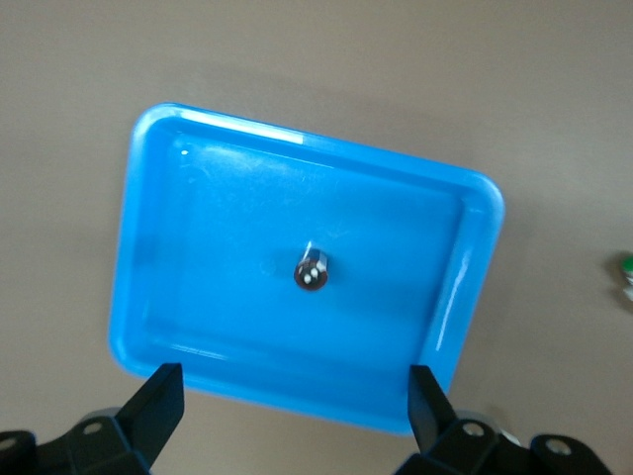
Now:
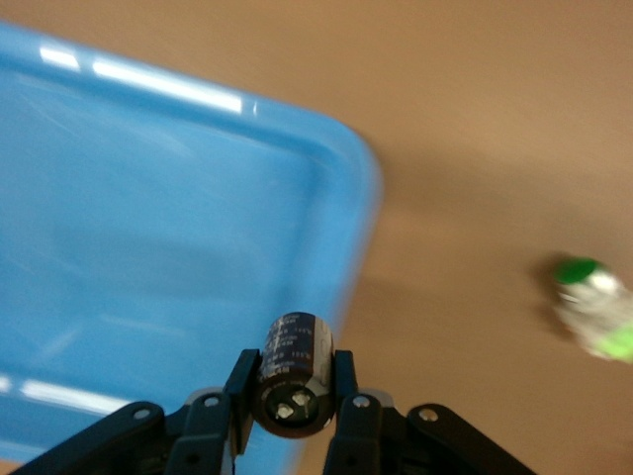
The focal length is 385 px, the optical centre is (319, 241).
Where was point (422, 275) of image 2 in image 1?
[529, 270]
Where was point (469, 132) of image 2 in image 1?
[557, 176]
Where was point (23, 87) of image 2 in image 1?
[283, 165]
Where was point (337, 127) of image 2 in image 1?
[482, 179]
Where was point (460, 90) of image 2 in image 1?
[550, 151]
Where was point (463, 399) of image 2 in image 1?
[561, 359]
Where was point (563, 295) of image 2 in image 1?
[630, 279]
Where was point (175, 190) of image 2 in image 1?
[370, 222]
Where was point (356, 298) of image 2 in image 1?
[485, 288]
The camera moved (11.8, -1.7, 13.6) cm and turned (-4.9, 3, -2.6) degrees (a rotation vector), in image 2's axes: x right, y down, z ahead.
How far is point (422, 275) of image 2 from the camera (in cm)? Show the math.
Match in image 1: (529, 270)
Lens distortion: small
Without the rotation = (529, 270) rotated by (4.9, -3, 2.6) degrees = (502, 245)
Shift in x = 502 - 422 = 80 px
Pixels from centre = 502 - 319 = 183 px
Depth = (focal length · move right - pixels from centre · move ahead) / shift = (385 · 11.8 - 183 · 13.6) / 80 = (4543 - 2488.8) / 80 = 2054.2 / 80 = 25.7 cm
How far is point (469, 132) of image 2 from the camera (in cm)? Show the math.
Match in image 1: (557, 176)
Lens distortion: small
Without the rotation = (557, 176) rotated by (4.9, -3, 2.6) degrees = (537, 154)
Shift in x = 537 - 469 = 68 px
Pixels from centre = 537 - 319 = 218 px
Depth = (focal length · move right - pixels from centre · move ahead) / shift = (385 · 11.8 - 218 · 13.6) / 68 = (4543 - 2964.8) / 68 = 1578.2 / 68 = 23.2 cm
